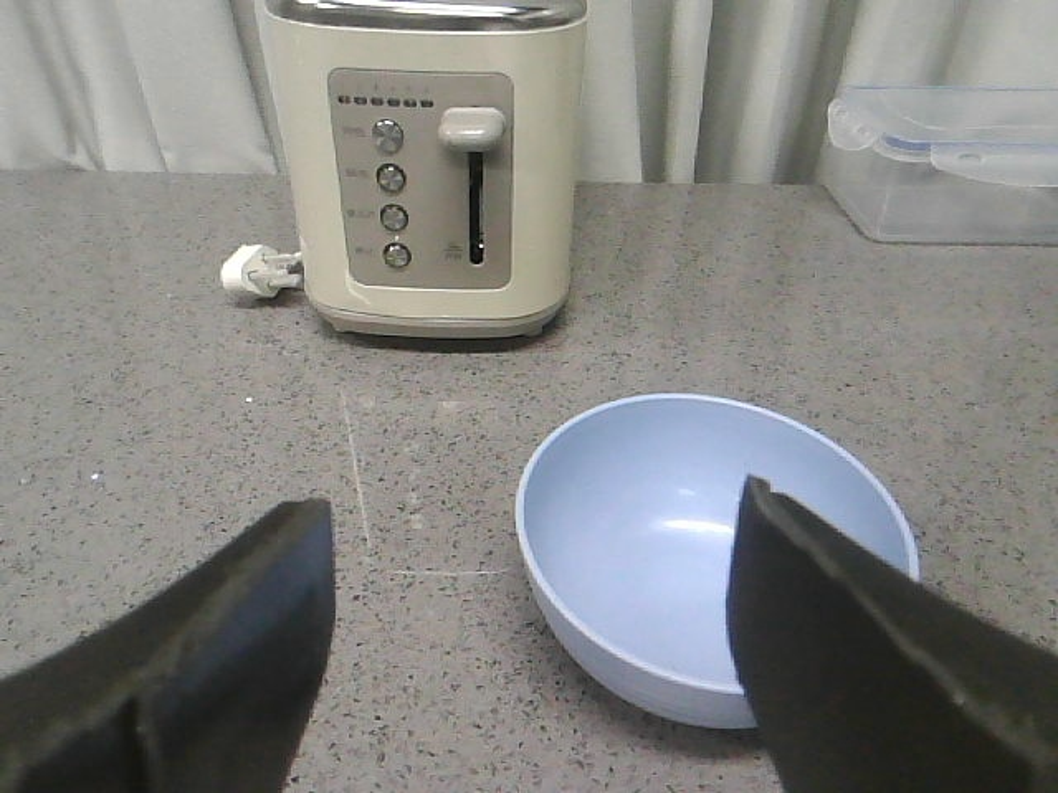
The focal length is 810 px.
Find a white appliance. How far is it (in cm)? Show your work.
Location: (427, 111)
Edges: (290, 168), (574, 168)
Size in pixels = 574 - 290 = 284 px
Actual size: about 13.9 cm
Distance = focal length * actual size / size in pixels = 810 * 13.9 / 284 = 39.6 cm
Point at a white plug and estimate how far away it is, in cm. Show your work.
Location: (255, 271)
Edges: (222, 270), (291, 270)
Size in pixels = 291 - 222 = 69 px
Actual size: about 3.8 cm
Distance = focal length * actual size / size in pixels = 810 * 3.8 / 69 = 44.6 cm
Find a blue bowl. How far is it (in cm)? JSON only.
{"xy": [630, 491], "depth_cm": 33.8}
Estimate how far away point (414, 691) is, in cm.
28.3
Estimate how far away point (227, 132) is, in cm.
63.4
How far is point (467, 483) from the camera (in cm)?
36.8
